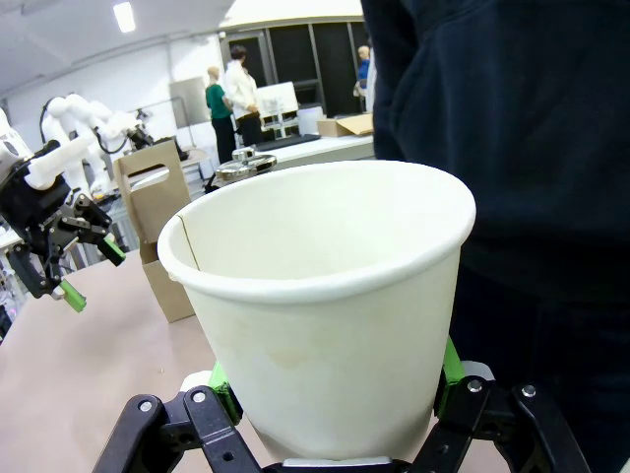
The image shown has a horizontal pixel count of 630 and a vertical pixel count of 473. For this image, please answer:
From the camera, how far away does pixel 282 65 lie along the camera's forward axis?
5.97m

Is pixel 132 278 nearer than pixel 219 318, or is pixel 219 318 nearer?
pixel 219 318

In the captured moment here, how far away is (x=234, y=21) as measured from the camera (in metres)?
5.21

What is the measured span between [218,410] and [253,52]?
6.67 metres

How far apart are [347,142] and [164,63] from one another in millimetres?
5227

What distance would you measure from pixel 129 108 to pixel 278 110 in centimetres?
266.0

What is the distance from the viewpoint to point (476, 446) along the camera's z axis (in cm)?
22.1

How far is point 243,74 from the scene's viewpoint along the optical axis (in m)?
3.77

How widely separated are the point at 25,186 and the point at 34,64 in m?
5.46

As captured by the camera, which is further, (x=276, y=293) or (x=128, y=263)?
(x=128, y=263)

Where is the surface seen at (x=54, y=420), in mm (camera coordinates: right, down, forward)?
(-296, 200, 294)

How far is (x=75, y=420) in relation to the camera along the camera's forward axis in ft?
0.97

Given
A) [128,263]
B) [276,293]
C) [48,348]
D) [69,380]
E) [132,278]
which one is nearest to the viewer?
[276,293]

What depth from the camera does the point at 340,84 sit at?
6502 mm

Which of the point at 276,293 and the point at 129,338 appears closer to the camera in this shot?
the point at 276,293

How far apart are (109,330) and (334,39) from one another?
277.34 inches

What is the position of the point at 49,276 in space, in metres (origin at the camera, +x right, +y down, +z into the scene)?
(-0.289, 0.035, 0.315)

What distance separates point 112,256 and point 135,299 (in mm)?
145

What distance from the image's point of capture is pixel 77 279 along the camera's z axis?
2.132 feet

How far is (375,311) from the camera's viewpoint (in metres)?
0.08

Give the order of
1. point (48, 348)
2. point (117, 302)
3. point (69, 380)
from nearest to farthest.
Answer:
point (69, 380) < point (48, 348) < point (117, 302)

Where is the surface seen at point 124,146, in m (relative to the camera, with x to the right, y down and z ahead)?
(-1.162, -0.598, 1.923)

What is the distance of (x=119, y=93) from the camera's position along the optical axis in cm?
504.5
